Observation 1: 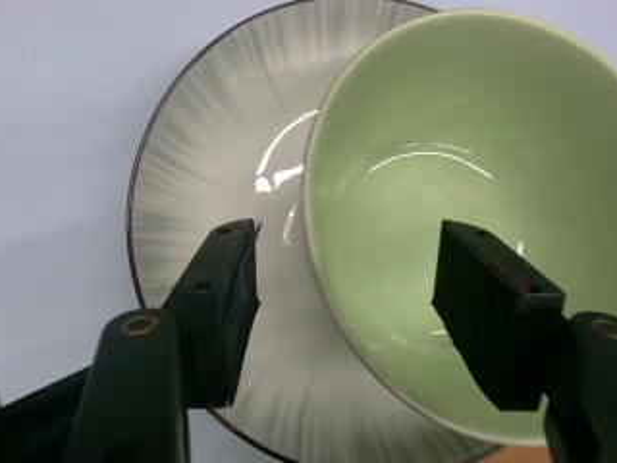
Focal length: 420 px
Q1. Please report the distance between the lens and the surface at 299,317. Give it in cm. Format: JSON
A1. {"estimate_cm": 16.6}

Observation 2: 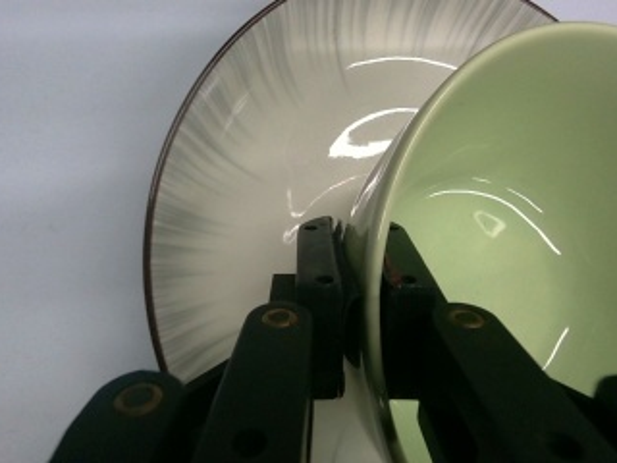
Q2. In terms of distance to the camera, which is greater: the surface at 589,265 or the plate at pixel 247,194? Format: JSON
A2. {"estimate": "surface at 589,265"}

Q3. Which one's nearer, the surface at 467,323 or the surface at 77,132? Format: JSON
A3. {"estimate": "surface at 467,323"}

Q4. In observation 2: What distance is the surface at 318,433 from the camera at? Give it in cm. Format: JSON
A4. {"estimate_cm": 12.4}

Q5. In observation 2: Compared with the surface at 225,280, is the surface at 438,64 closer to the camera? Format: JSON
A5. {"estimate": false}

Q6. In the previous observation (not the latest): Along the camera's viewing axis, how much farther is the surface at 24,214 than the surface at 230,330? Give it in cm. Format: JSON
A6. {"estimate_cm": 8.3}

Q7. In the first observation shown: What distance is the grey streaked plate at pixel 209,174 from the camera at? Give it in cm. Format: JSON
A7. {"estimate_cm": 16.6}

